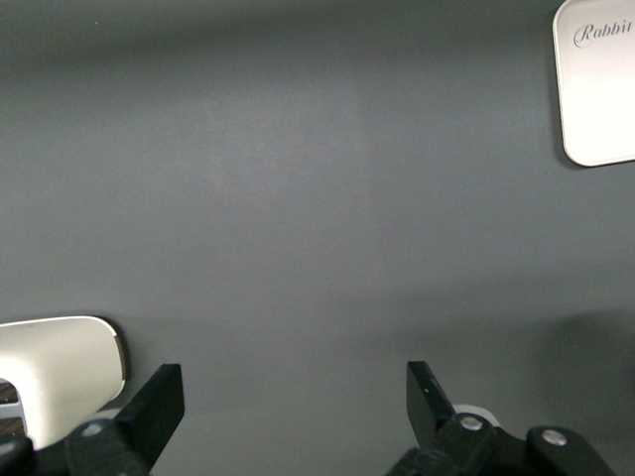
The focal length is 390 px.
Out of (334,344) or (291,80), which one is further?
(334,344)

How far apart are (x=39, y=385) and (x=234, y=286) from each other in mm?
254

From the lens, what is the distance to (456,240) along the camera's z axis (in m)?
0.545

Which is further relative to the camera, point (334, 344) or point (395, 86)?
point (334, 344)

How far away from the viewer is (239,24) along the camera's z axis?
0.529m

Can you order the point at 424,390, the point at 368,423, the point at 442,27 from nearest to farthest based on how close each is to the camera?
the point at 424,390 → the point at 442,27 → the point at 368,423

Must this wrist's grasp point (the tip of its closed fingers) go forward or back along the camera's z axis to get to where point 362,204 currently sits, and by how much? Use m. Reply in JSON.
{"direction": "forward", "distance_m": 0.382}

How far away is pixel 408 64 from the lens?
52.3 centimetres

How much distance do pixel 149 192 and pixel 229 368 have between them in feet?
0.944

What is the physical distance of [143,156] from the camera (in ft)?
1.820

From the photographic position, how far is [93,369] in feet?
1.669

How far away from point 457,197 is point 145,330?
0.502 m

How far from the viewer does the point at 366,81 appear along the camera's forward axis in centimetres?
52.8

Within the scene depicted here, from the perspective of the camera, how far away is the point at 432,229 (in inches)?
21.44

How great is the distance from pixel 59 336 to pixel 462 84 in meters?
0.635

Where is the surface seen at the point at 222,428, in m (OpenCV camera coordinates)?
(-0.152, 0.290, 0.593)

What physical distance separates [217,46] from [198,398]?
520mm

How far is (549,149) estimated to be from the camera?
526mm

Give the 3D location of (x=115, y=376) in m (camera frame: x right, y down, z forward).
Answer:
(-0.296, 0.194, 0.551)

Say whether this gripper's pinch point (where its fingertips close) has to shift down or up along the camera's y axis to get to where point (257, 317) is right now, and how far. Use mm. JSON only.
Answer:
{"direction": "down", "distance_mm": 50}

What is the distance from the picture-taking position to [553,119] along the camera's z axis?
20.52 inches

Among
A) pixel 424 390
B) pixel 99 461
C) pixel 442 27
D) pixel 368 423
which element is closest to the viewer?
pixel 99 461

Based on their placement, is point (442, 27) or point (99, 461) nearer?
point (99, 461)

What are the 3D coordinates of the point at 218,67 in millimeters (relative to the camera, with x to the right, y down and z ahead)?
(-143, -245, 536)

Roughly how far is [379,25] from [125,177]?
41.9 cm

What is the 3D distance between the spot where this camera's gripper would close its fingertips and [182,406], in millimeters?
47

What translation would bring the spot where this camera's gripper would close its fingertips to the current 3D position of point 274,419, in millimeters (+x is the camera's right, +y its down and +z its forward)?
(-61, 210, 423)
